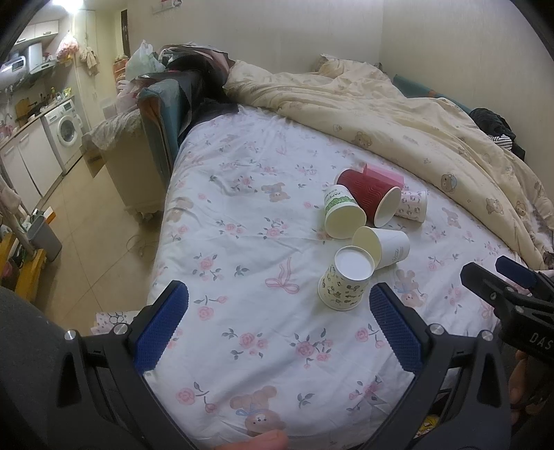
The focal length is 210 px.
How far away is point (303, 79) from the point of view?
1122mm

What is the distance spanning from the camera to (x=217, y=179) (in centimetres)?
45.2

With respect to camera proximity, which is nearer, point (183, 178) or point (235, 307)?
point (235, 307)

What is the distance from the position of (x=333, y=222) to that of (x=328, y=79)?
118.0 centimetres

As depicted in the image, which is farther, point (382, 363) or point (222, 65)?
point (222, 65)

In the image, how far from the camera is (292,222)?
1.253 ft

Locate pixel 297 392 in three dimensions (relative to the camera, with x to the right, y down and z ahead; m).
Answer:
(0.021, 0.186, 0.178)

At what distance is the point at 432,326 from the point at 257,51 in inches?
69.28

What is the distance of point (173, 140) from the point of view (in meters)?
0.521

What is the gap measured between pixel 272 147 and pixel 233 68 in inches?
33.71

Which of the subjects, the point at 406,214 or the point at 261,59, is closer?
the point at 406,214

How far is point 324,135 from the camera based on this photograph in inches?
25.83

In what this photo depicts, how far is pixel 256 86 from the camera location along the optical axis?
33.02 inches

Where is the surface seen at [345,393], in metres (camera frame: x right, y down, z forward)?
(0.075, 0.191, 0.171)

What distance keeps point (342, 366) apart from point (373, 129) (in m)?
0.609

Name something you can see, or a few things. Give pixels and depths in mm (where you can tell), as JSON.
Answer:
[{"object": "white cup", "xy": [384, 245], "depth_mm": 269}, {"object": "green-print cup", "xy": [343, 210], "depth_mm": 328}, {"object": "floral bed sheet", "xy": [242, 242], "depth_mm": 343}, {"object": "cream patterned cup", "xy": [345, 284], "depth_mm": 237}, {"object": "red cup", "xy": [372, 197], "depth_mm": 353}, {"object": "floor", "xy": [94, 214]}]

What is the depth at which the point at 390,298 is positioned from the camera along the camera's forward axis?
0.291 ft

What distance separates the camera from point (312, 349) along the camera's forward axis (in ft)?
0.734
